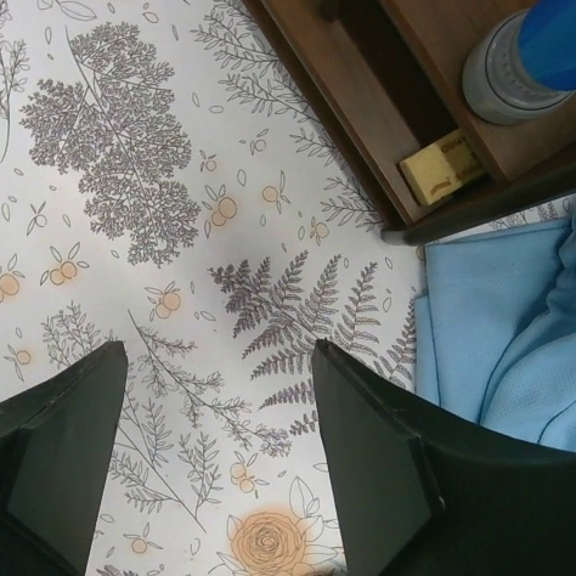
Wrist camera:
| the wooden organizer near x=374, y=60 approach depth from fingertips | 12.6 centimeters |
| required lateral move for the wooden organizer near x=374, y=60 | right |
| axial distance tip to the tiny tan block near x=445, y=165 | 8.2 centimeters |
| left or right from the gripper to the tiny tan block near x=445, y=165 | right |
